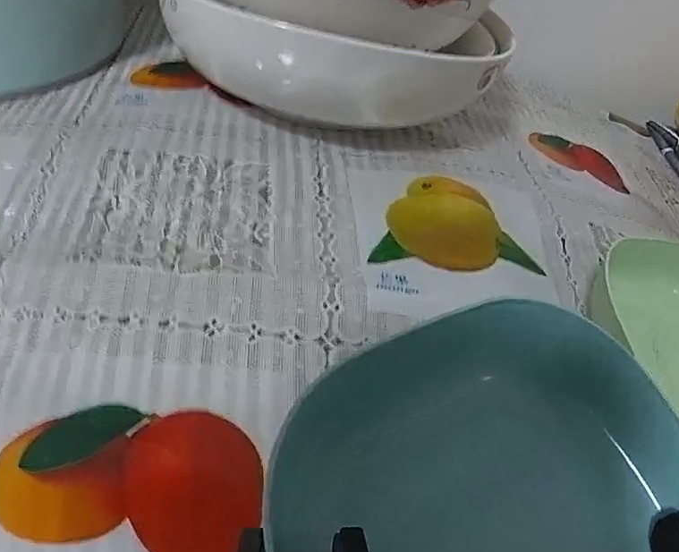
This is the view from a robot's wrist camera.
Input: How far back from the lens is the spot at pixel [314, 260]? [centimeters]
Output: 21.9 centimeters.
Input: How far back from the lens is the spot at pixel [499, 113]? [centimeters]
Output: 36.6 centimeters.
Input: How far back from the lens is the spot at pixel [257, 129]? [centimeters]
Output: 27.5 centimeters.
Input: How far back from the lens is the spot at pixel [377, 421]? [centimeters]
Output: 14.8 centimeters.
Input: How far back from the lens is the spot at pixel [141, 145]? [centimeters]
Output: 24.6 centimeters.
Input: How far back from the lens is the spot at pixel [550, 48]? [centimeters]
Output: 42.7 centimeters.
